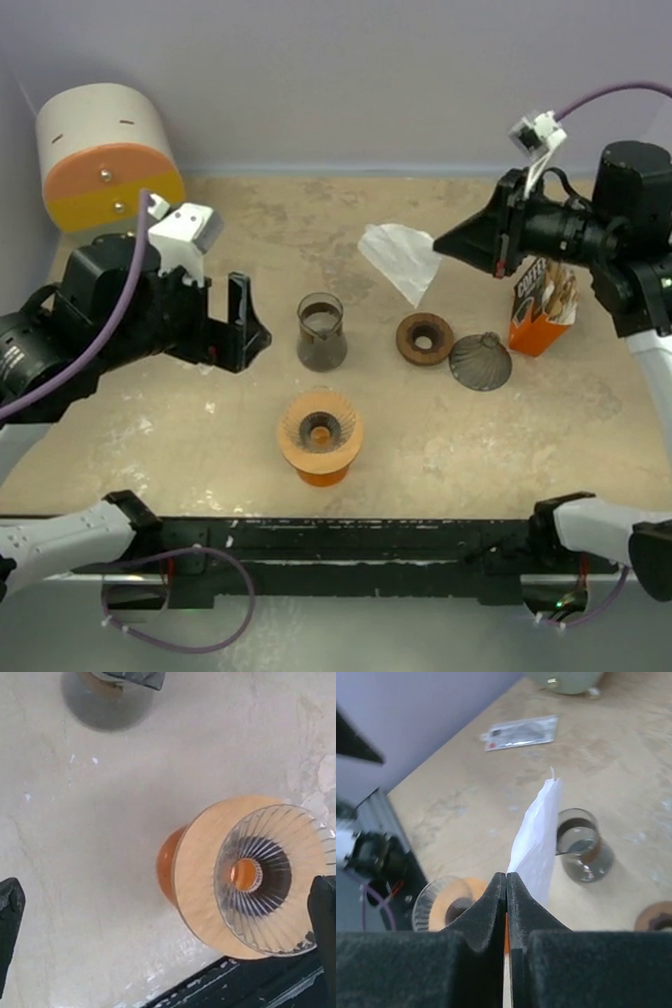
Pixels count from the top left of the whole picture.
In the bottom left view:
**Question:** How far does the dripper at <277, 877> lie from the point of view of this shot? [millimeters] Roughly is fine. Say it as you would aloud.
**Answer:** three hundred sixty-nine millimetres

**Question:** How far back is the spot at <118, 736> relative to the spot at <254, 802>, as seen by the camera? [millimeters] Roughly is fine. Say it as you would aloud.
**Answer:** one hundred twenty-five millimetres

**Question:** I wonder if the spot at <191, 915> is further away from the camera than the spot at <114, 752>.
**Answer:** no

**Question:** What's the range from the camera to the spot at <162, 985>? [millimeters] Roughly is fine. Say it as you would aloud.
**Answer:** four hundred eighty-seven millimetres

